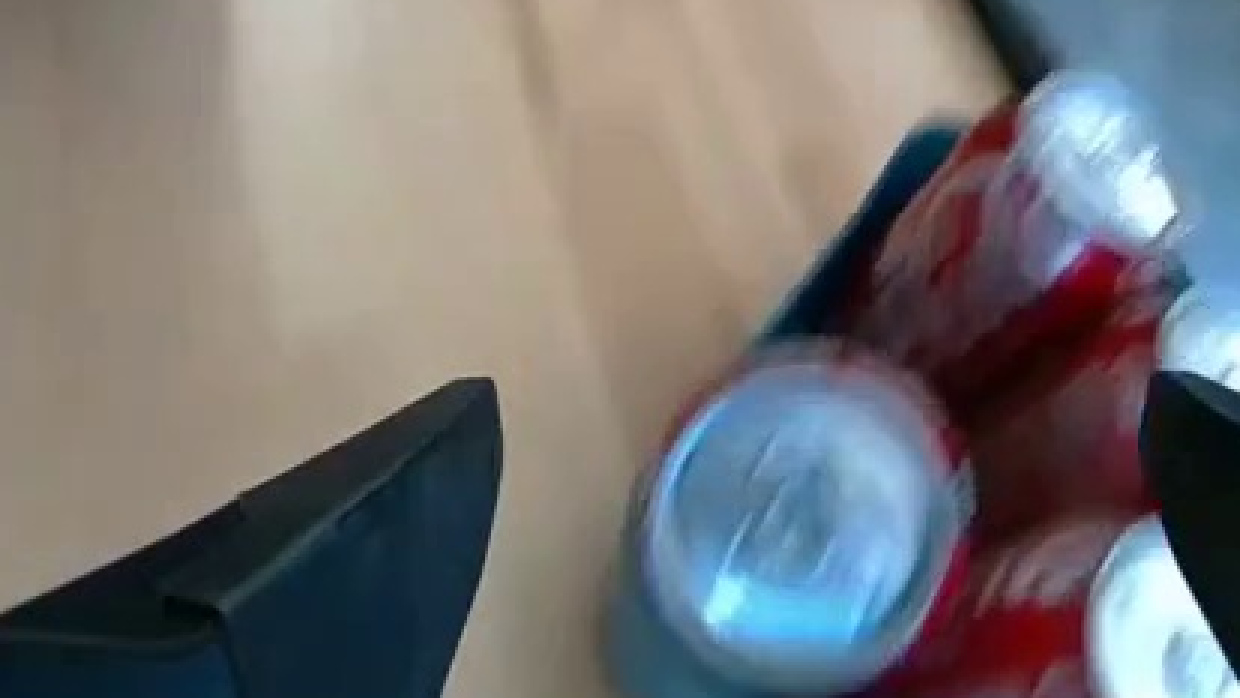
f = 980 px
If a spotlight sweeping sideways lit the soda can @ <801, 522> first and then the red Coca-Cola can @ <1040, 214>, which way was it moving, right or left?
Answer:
Right.
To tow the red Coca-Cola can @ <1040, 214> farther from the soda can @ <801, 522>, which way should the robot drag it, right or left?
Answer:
Right.
